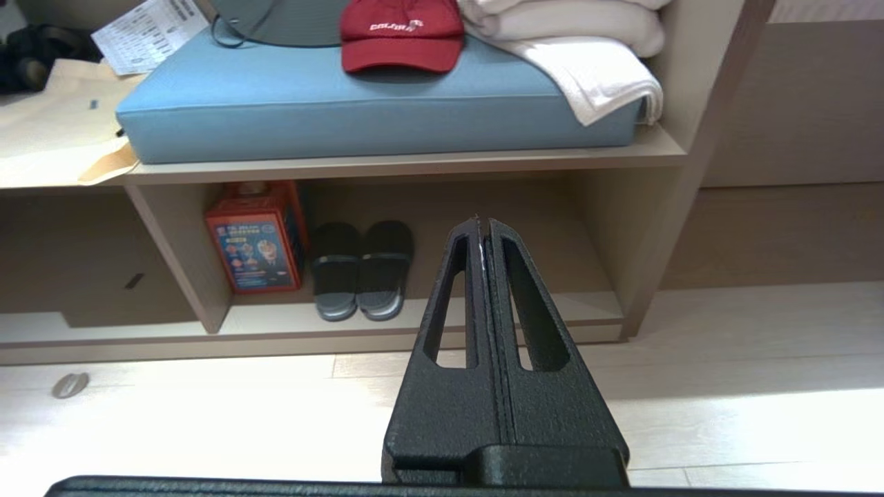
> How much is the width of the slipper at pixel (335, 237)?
About 3.7 inches
